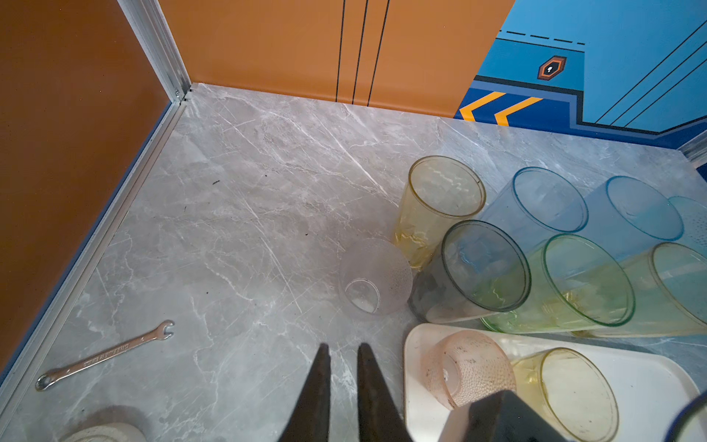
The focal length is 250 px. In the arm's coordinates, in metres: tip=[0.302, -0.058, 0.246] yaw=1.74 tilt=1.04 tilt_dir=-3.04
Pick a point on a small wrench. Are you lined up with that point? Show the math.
Small wrench: pixel (52, 376)
Going straight down, the gripper lands at: (318, 377)
Gap right in the image ≈ -0.283 m
Gap up in the image ≈ 0.002 m
Image right, in the arm's axes = (cos(yaw), sin(yaw)) = (cos(1.74), sin(1.74)) = (-0.168, 0.986)
Image up, in the arm's axes = (-sin(yaw), cos(yaw)) = (-0.986, -0.168)
Move = gap right × image right + gap up × image up = -0.283 × (-0.168, 0.986) + 0.002 × (-0.986, -0.168) = (0.046, -0.279) m
Goal = tip + move = (0.302, -0.058) + (0.046, -0.279) = (0.348, -0.337) m
Distance to move = √(0.046² + (-0.279)²) = 0.283 m
Lined up (within 0.02 m)? 0.283 ≥ 0.02, so no
